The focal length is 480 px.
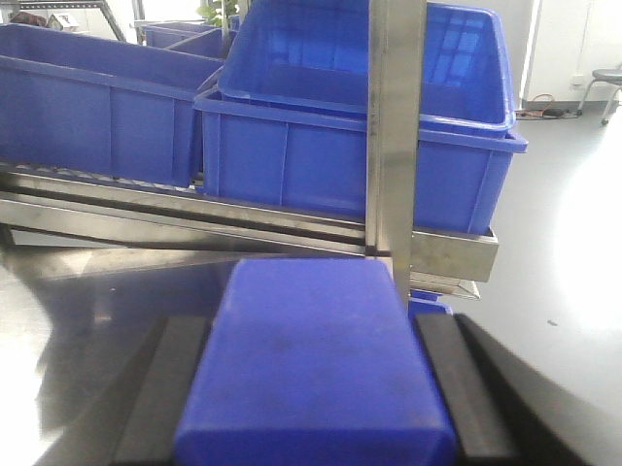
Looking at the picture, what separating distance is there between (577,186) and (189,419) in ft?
10.203

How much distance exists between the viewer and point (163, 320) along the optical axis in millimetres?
106

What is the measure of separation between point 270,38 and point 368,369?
2.916 ft

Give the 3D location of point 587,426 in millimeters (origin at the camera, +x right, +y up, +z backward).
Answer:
(40, -30, -69)

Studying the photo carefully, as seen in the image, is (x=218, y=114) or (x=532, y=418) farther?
(x=218, y=114)

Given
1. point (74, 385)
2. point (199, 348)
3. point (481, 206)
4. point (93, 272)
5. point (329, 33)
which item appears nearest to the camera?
point (199, 348)

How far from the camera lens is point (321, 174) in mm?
704

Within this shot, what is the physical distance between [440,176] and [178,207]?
38.4cm

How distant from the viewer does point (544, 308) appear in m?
1.713

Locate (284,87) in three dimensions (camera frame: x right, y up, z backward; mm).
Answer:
(-50, 244, -913)

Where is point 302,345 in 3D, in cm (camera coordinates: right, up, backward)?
(-0.2, -2.5, -9.3)

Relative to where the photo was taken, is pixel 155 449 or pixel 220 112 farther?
pixel 220 112

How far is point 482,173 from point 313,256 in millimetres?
264

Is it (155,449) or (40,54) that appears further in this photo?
(40,54)

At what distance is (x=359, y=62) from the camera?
92.6cm

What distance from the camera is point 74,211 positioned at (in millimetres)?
694

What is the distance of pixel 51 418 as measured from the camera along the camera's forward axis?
1.335 ft

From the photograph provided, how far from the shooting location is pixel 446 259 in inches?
27.66

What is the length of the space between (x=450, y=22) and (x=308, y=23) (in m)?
0.256

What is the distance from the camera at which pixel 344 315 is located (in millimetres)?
101

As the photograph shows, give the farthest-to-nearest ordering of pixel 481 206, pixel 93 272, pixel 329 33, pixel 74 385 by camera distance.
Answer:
pixel 329 33 → pixel 481 206 → pixel 93 272 → pixel 74 385

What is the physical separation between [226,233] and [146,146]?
0.206 meters

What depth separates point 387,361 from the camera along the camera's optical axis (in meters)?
0.087
